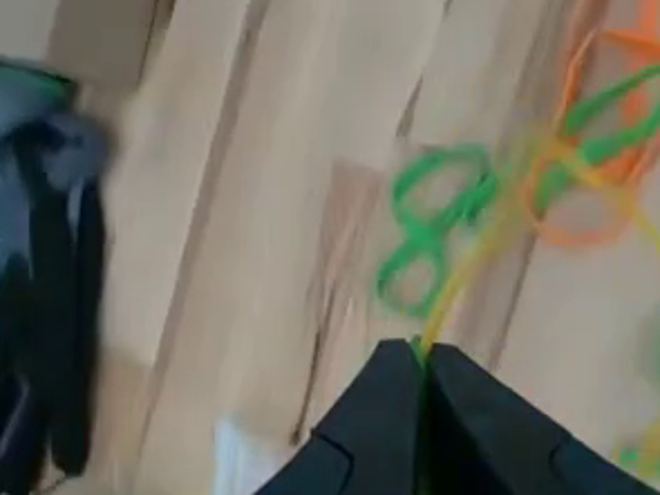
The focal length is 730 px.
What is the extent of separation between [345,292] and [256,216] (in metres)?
0.054

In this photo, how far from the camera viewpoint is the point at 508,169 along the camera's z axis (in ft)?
0.797

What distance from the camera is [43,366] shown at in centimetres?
33.9

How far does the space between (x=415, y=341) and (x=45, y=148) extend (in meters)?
0.206

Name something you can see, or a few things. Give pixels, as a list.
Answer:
- yellow rubber band [477,254]

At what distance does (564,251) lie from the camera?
9.06 inches

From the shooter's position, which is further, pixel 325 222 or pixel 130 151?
pixel 130 151

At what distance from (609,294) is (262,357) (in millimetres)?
137

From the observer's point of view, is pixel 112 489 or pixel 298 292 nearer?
pixel 298 292

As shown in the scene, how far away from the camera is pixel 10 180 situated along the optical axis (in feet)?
1.162

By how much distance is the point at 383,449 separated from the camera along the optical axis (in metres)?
0.071

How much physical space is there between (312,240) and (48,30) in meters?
0.141

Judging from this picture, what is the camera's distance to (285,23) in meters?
0.301

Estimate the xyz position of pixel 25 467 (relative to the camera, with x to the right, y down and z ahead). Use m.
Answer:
(-0.146, 0.105, 0.351)

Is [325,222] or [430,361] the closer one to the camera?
[430,361]

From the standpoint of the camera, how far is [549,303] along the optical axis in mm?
232

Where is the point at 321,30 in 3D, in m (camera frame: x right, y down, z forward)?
(-0.003, -0.086, 0.290)

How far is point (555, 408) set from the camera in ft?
0.747
